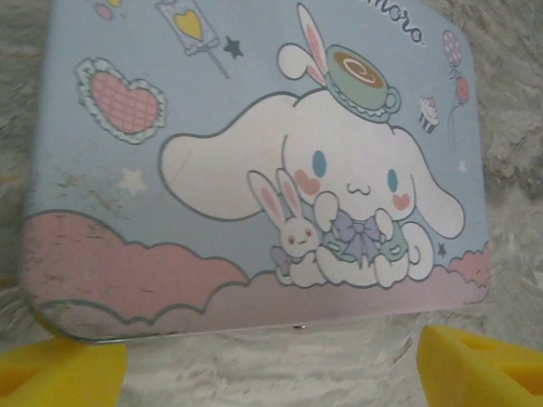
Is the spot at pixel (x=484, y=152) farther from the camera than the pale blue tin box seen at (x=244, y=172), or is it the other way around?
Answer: The spot at pixel (x=484, y=152)
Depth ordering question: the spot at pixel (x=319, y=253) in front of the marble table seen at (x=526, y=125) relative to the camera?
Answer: Yes
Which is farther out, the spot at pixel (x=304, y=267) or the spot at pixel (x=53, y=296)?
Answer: The spot at pixel (x=304, y=267)
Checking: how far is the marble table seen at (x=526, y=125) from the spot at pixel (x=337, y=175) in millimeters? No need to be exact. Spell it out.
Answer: Four hundred eight millimetres
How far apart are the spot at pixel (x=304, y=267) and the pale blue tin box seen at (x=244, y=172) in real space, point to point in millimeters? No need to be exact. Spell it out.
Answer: Thirty-one millimetres
